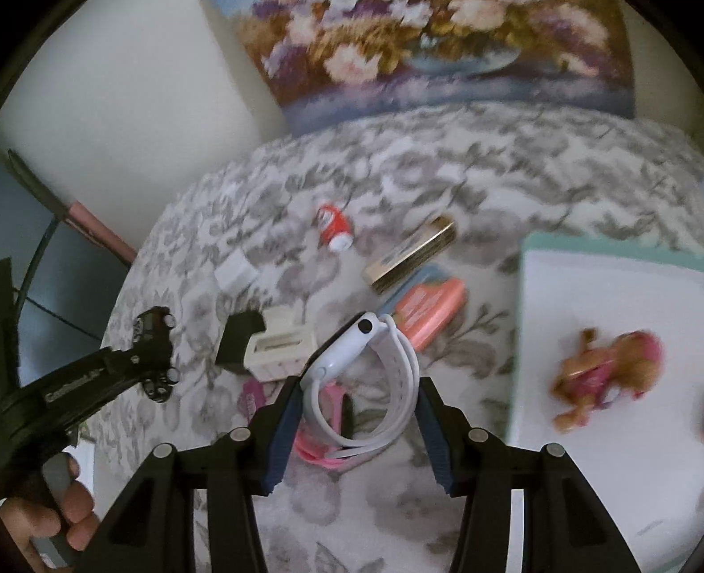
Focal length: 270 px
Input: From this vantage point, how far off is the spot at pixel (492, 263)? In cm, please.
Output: 18.6 cm.
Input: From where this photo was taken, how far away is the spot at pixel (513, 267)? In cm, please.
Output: The depth is 17.7 cm.
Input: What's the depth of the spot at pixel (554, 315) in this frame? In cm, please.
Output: It's 14.5 cm away.
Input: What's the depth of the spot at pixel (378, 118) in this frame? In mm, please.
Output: Its depth is about 368 mm.
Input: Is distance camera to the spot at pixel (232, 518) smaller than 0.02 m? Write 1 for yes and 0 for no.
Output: 0
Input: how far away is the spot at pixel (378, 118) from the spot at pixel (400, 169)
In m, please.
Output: Around 0.161 m, point to point.
